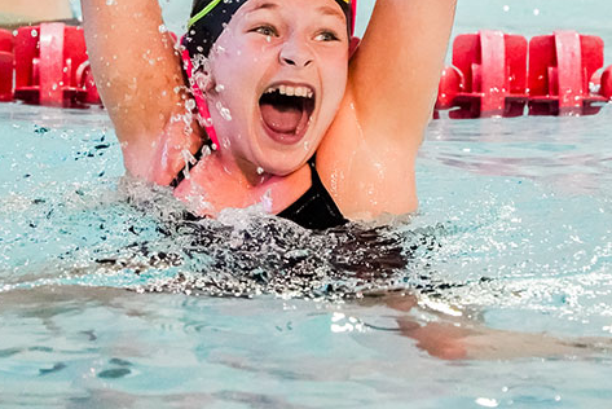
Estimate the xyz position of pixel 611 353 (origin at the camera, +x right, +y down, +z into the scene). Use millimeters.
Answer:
(521, 255, 6506)

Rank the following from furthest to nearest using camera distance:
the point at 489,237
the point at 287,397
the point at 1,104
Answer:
the point at 1,104
the point at 489,237
the point at 287,397

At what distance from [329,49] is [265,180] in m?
0.34

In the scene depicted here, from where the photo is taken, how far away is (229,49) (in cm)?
677

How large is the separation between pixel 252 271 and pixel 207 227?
5.4 inches

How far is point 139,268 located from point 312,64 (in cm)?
59

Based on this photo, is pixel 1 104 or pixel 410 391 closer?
pixel 410 391

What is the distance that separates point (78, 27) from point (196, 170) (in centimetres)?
290

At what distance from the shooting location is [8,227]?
755 cm

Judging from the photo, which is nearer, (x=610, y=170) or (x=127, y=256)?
(x=127, y=256)

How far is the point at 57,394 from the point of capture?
6.17 metres

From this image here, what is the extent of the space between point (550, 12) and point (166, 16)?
118cm

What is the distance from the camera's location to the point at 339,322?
6666 mm

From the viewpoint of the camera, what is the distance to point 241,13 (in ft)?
22.3

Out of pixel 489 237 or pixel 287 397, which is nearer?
pixel 287 397

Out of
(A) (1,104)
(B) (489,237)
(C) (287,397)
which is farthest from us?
(A) (1,104)

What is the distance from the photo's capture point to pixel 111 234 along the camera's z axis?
23.8 feet

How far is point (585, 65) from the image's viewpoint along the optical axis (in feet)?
31.5

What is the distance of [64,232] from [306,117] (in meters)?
0.82

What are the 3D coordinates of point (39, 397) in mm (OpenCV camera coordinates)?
(-429, 312, 6125)

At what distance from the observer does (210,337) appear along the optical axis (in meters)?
6.64

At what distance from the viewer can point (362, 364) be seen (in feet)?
21.0

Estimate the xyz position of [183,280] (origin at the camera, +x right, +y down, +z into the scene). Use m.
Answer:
(-0.22, 0.14, 6.88)
